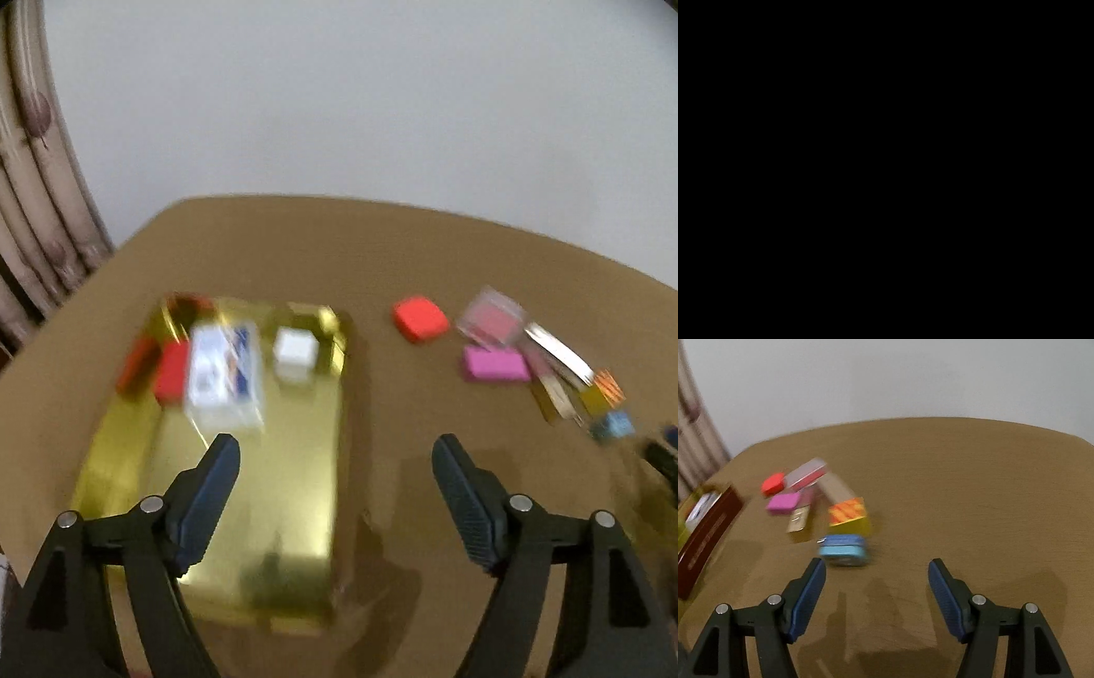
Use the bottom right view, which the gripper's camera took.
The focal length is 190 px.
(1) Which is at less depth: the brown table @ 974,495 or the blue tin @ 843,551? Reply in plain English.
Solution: Between the blue tin @ 843,551 and the brown table @ 974,495, the nearer to the camera turns out to be the blue tin.
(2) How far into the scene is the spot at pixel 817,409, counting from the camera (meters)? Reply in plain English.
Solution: The depth of the spot at pixel 817,409 is 0.466m.
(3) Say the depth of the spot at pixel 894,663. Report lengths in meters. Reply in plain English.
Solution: The spot at pixel 894,663 appears at a camera distance of 0.103m.
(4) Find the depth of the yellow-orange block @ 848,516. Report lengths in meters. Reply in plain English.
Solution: The yellow-orange block @ 848,516 sits 0.177m from the camera.
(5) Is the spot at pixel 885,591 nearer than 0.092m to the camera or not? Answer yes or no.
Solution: no
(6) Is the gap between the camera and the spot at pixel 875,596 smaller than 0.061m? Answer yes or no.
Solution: no
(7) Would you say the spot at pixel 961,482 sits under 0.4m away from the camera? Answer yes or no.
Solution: yes
